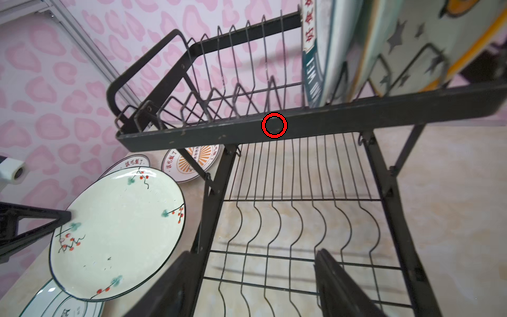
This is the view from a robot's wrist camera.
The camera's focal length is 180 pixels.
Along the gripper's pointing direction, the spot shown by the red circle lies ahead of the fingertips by 52 mm.
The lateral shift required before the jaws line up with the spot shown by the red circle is 16 mm right.
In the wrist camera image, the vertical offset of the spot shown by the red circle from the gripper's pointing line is 54 mm up.
